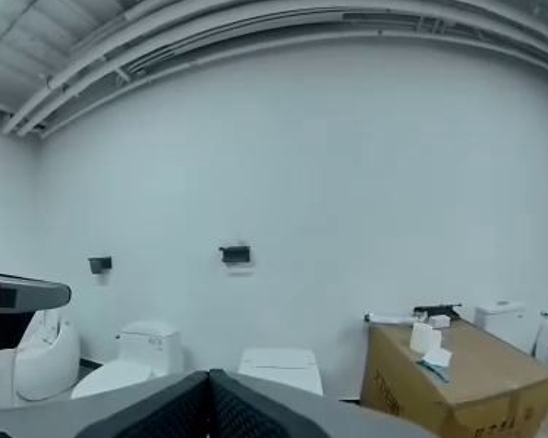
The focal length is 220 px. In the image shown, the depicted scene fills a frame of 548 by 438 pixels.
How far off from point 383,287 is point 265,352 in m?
0.767

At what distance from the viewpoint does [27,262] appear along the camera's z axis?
4.300 ft

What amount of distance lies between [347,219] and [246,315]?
0.830m

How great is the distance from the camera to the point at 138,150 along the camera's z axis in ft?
4.843

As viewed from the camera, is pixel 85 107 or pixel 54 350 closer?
pixel 54 350

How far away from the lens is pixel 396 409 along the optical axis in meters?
0.690

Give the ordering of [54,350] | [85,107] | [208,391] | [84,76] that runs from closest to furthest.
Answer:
[208,391] < [54,350] < [84,76] < [85,107]

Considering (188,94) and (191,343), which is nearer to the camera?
(191,343)

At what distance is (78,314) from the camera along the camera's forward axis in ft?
4.522

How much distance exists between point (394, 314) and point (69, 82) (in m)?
2.853

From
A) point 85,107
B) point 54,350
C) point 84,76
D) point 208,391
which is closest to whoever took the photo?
point 208,391

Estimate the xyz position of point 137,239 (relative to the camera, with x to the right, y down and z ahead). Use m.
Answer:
(-0.981, 0.121, 1.398)

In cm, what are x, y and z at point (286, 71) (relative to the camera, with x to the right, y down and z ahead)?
(12.5, -98.8, 143.9)

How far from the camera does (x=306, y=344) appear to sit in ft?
4.061

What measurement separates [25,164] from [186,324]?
7.989ft

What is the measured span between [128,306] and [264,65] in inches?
79.95

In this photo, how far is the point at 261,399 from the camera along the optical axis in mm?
67

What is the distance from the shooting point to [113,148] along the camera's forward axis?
4.930 feet

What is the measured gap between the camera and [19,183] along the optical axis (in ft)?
4.448

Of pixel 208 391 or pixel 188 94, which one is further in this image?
pixel 188 94

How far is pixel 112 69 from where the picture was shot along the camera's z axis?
123.0cm

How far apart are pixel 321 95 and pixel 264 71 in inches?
16.46

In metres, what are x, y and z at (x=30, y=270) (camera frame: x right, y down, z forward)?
(-2.413, 0.404, 1.329)
